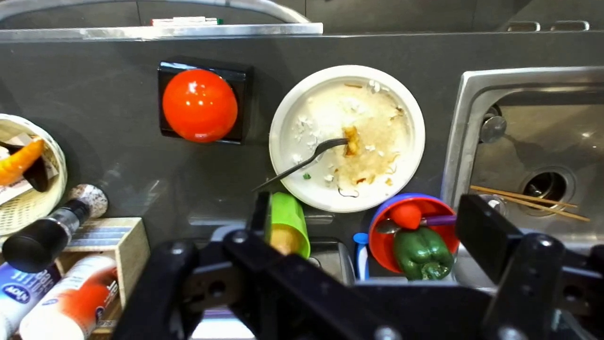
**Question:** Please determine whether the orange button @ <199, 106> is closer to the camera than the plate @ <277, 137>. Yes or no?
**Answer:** Yes

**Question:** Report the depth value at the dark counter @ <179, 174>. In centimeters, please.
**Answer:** 54.5

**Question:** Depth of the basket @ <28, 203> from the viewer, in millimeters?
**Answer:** 535

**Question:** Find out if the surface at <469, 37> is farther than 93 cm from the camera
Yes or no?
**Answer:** No

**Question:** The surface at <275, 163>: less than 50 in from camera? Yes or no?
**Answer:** Yes

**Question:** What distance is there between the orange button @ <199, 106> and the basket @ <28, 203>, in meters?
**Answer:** 0.357

